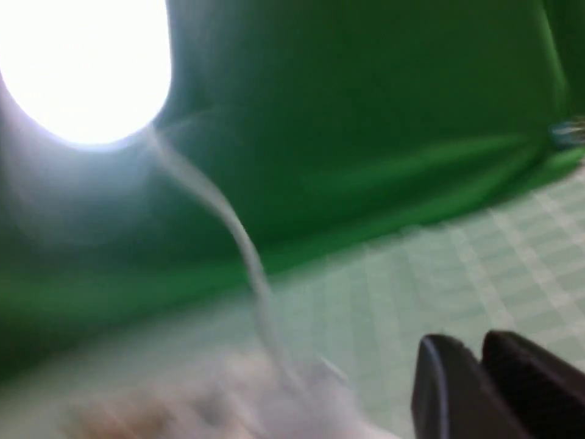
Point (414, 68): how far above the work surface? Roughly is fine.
7 inches
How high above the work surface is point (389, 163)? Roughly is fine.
3 inches
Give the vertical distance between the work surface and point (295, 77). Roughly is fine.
9 inches
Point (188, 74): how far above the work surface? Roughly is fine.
11 inches
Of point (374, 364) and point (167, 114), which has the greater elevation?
point (167, 114)
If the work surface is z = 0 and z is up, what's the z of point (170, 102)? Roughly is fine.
10 inches
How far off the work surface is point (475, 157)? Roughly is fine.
2 inches
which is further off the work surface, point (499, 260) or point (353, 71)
point (353, 71)
